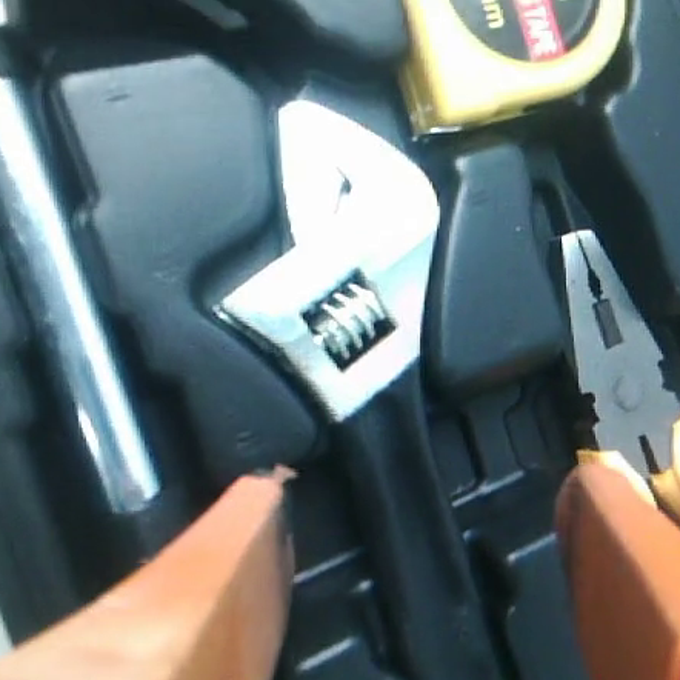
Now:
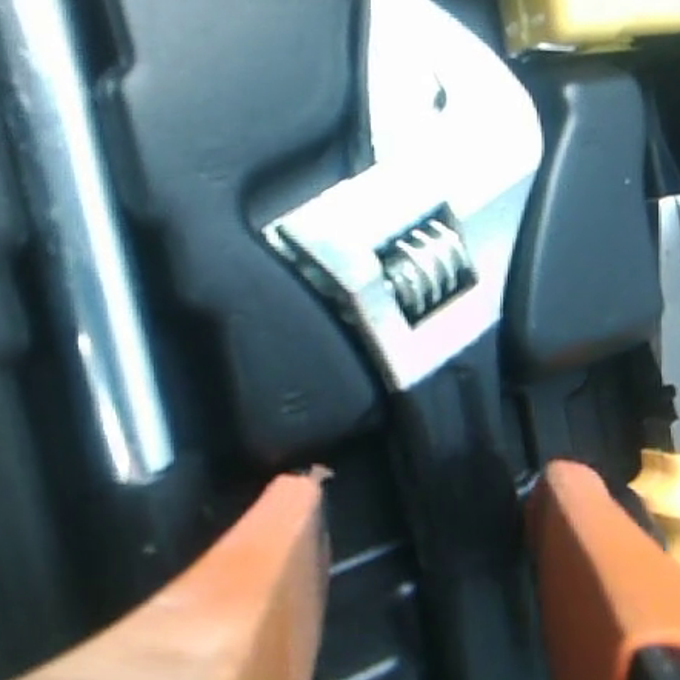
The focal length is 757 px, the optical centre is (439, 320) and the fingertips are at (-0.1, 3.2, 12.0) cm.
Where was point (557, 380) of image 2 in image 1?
[492, 399]
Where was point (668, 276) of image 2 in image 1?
[576, 300]
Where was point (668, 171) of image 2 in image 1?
[578, 205]
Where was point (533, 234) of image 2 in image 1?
[439, 282]
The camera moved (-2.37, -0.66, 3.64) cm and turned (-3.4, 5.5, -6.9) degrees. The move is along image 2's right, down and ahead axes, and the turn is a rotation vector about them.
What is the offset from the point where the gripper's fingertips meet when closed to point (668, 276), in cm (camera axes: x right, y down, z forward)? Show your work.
Match in image 1: (576, 300)
Lens distortion: small
Corrected for the turn = (576, 300) rotated by (3.4, -5.5, 6.9) degrees = (507, 268)
Parallax in x = 507 - 668 = -161 px
Pixels from centre = 507 - 439 = 68 px
Depth = (focal length * move right - pixels from centre * move ahead) / parallax = (757 * (-2.37) - 68 * 3.64) / (-161) = (-1794.09 - 247.52) / (-161) = -2041.61 / (-161) = 12.7 cm
Right of the camera = (x - centre x) * depth / focal length = (668 - 439) * 12.7 / 757 = 3.8 cm
Down from the camera = (y - centre y) * depth / focal length = (276 - 320) * 12.7 / 757 = -0.7 cm
From the fingertips = (right, down, depth) - fingertips = (3.8, -0.7, 12.7) - (-0.1, 3.2, 12.0) = (3.9, -3.9, 0.7) cm
Between the fingers? no
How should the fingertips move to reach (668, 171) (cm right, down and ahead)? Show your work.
Match in image 1: (578, 205)
Lens distortion: small
Corrected for the turn = (578, 205) rotated by (3.4, -5.5, 6.9) degrees = (521, 174)
Parallax in x = 521 - 668 = -147 px
Pixels from centre = 521 - 439 = 82 px
Depth = (focal length * move right - pixels from centre * move ahead) / parallax = (757 * (-2.37) - 82 * 3.64) / (-147) = (-1794.09 - 298.48) / (-147) = -2092.57 / (-147) = 14.2 cm
Right of the camera = (x - centre x) * depth / focal length = (668 - 439) * 14.2 / 757 = 4.3 cm
Down from the camera = (y - centre y) * depth / focal length = (171 - 320) * 14.2 / 757 = -2.8 cm
From the fingertips = (right, down, depth) - fingertips = (4.3, -2.8, 14.2) - (-0.1, 3.2, 12.0) = (4.4, -6.0, 2.2) cm
Between the fingers? no
